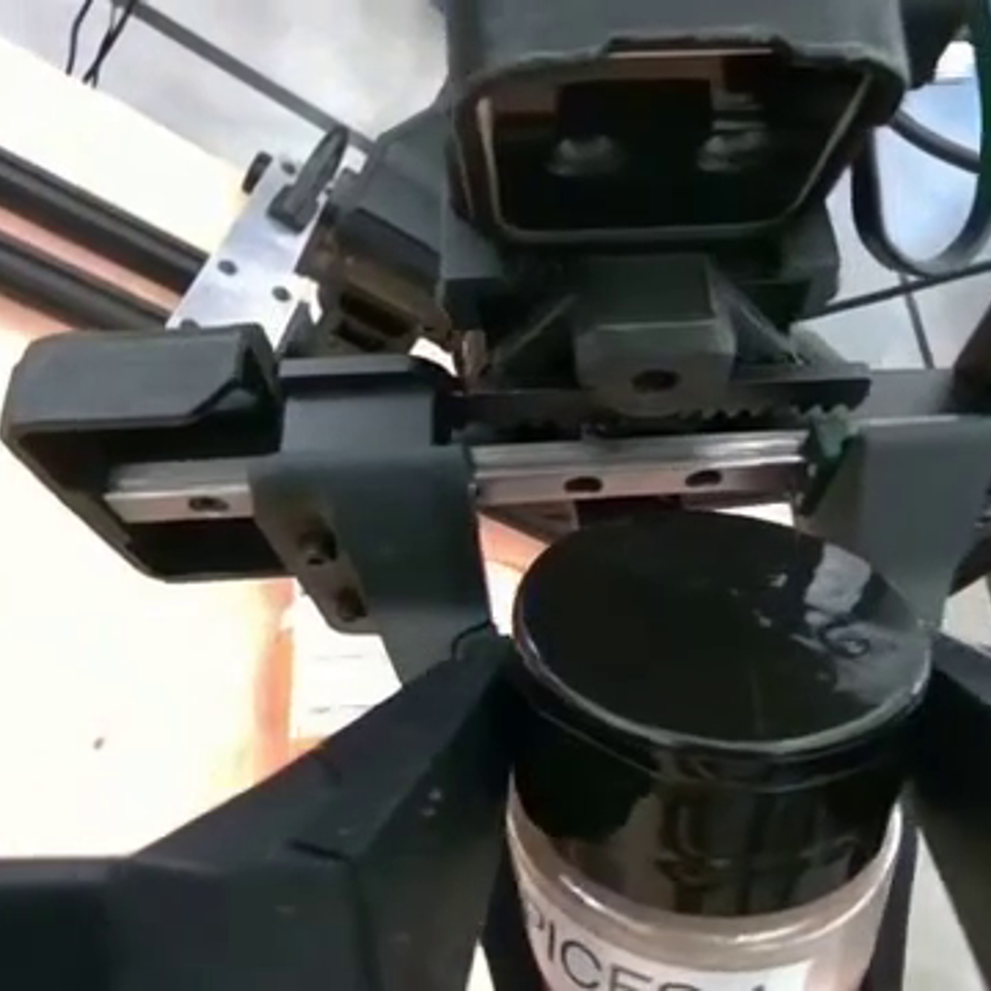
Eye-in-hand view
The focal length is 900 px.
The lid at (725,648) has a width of 4 cm.
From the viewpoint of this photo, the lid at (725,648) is 9 cm away.
